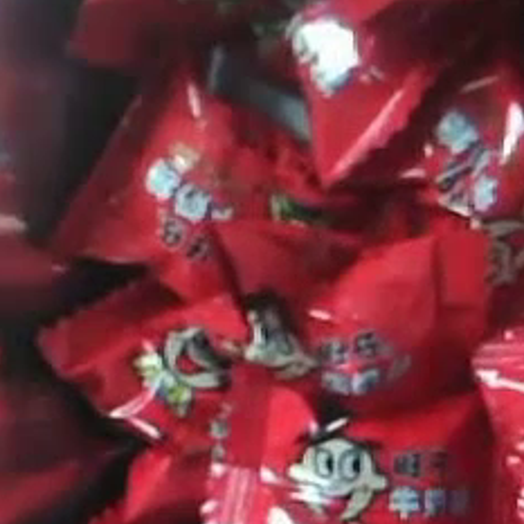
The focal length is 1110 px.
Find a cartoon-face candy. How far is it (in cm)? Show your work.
Position in the image: (336, 471)
Edge pixels: (306, 442), (368, 504)
Size in the image = sqrt((368 - 306)^2 + (504 - 442)^2) = 88 px
True size: about 1.1 cm
Depth = focal length * true size / size in the image = 1110 * 1.1 / 88 = 13.9 cm
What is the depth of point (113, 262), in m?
0.150
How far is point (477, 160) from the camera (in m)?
0.133
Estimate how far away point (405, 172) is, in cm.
13.6
